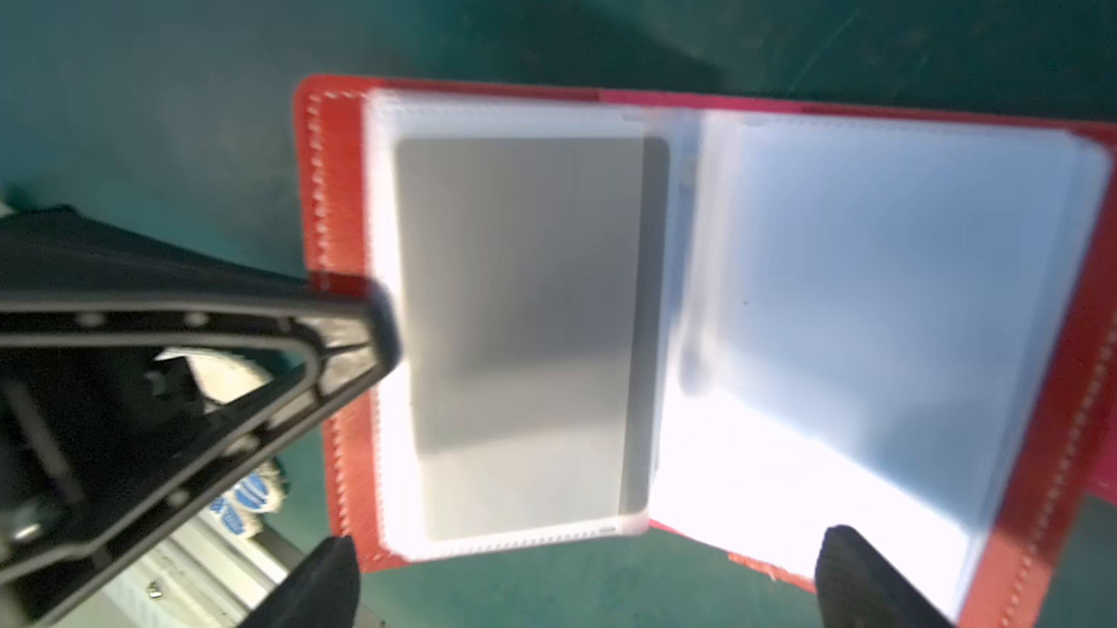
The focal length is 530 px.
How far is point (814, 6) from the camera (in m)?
0.103
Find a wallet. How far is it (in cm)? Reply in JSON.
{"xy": [757, 322], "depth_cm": 11.5}
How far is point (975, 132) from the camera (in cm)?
9.3
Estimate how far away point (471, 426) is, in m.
0.114
